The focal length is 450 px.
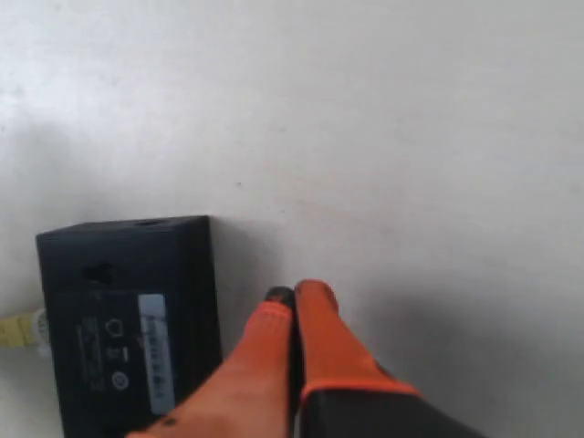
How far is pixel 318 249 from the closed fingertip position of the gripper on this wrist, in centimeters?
4.1

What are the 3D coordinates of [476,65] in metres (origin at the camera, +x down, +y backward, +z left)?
(-0.040, -0.136, -0.056)

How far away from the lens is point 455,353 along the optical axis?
0.149 m

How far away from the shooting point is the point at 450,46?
0.137 metres

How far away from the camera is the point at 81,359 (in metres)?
0.157

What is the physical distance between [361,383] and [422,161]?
0.287 feet

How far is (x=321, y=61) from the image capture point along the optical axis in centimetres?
14.8

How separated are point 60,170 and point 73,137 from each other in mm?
15

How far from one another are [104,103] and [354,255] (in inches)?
4.29

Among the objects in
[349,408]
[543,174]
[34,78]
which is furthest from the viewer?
[34,78]

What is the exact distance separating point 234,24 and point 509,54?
87 millimetres

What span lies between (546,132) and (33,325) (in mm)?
204

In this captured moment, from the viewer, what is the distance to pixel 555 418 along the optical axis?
14.3 cm

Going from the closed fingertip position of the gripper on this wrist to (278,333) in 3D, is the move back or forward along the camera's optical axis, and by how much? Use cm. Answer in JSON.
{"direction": "back", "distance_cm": 3.0}

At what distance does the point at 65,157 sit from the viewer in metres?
0.179

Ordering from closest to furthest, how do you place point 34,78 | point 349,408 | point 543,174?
point 349,408
point 543,174
point 34,78

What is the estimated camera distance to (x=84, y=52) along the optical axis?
0.558ft

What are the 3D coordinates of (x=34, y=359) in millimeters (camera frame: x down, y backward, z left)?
(69, -196, 111)

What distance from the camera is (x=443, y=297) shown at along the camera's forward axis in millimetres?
147

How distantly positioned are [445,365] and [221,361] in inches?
3.16

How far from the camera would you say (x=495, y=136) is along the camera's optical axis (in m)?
0.137

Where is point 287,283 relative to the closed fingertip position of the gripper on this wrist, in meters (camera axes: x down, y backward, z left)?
(-0.004, -0.041, 0.003)

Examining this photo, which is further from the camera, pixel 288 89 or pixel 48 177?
pixel 48 177

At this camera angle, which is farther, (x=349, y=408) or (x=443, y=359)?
(x=443, y=359)

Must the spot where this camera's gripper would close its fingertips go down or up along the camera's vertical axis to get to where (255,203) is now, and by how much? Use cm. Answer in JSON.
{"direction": "up", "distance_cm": 3.3}

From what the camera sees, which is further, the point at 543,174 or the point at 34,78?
the point at 34,78

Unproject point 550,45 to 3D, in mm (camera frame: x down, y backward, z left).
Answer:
(-44, -130, -74)
